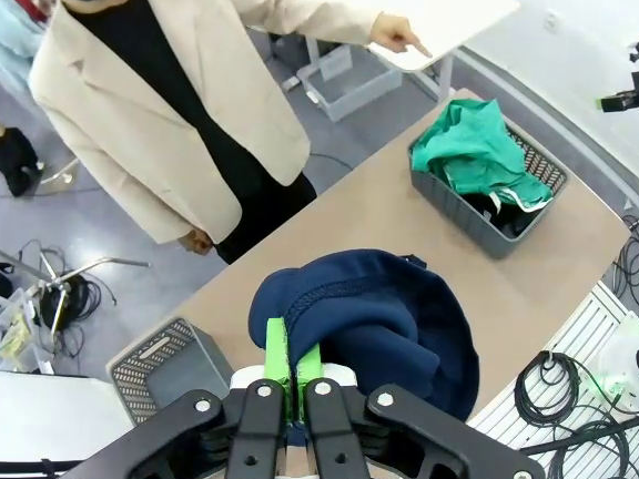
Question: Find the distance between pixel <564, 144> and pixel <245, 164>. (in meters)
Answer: 1.788 meters

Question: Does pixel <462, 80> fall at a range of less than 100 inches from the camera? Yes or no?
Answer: Yes

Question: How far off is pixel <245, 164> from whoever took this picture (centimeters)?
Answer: The camera is 89.4 centimeters from pixel <245, 164>.

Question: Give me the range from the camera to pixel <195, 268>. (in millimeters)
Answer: About 1944 millimeters from the camera.

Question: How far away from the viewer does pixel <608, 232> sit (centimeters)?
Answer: Its depth is about 77.4 centimeters.

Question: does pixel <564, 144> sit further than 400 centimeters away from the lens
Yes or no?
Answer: No

